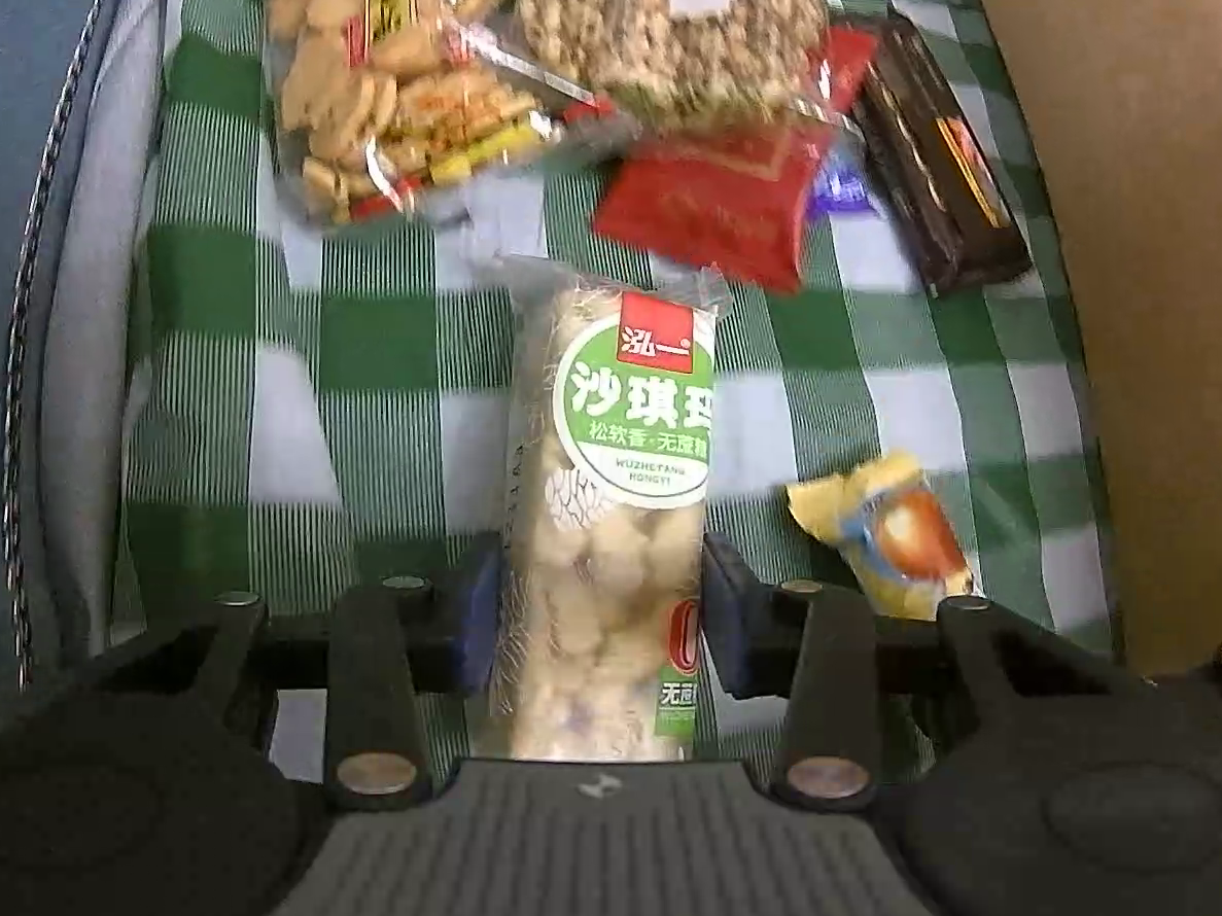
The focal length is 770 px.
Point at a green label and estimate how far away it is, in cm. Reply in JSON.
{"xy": [634, 428], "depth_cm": 14.7}
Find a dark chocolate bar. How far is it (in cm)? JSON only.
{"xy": [926, 164], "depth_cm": 23.1}
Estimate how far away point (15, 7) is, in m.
0.108
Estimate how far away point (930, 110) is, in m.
0.239
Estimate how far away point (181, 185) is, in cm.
14.8
